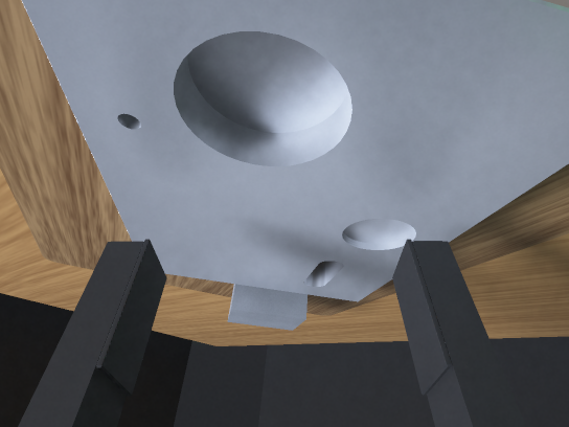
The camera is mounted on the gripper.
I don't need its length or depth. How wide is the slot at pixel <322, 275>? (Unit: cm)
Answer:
1.4
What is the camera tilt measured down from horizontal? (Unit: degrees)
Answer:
29
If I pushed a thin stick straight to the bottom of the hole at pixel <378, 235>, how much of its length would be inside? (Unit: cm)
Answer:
0.3
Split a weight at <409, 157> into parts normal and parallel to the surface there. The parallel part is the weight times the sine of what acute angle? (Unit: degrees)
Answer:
0
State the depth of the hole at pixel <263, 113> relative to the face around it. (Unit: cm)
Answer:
1.5
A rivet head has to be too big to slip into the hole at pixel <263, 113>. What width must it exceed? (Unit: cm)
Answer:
4.8
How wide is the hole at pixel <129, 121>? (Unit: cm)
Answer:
0.7
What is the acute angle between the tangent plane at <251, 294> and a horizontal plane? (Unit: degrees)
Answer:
90
